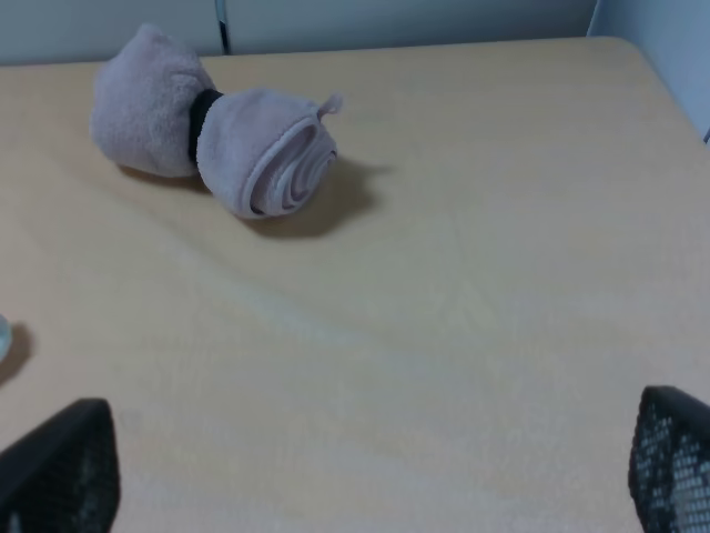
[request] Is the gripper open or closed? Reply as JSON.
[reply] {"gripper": "open"}
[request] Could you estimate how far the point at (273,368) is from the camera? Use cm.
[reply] about 42.9 cm
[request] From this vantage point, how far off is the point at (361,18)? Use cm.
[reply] about 65.5 cm
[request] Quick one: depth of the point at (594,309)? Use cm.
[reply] about 46.8 cm
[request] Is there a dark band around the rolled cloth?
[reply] Yes, there is.
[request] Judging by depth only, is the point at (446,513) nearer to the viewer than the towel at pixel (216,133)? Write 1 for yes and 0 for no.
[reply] 1
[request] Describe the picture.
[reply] A rolled, pale purplish-grey towel held by a black band lies on a light tan surface, with dark gripper fingers at the lower corners and part of a pale object at the left edge.
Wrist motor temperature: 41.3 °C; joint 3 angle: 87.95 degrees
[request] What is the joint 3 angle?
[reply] 87.95 degrees
